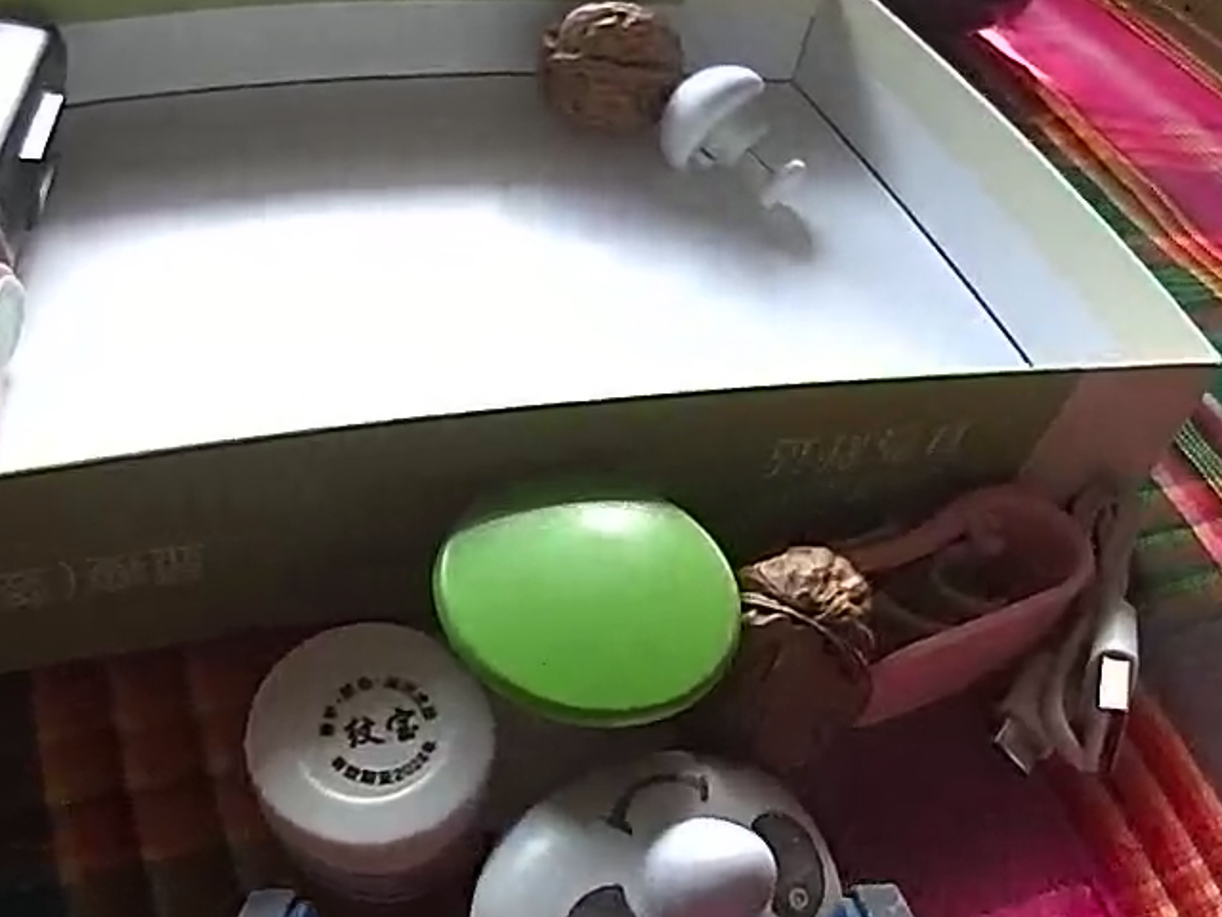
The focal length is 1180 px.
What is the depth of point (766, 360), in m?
0.199
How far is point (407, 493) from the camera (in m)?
0.133
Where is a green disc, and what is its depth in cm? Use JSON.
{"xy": [583, 608], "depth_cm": 12.2}
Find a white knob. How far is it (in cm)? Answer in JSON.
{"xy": [726, 121], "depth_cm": 22.0}
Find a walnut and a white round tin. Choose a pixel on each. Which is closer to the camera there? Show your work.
Walnut: pixel (611, 63), depth ≈ 21.7 cm
White round tin: pixel (373, 751), depth ≈ 11.9 cm
Depths: 11.9 < 21.7
Answer: white round tin
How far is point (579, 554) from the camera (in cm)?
12.7
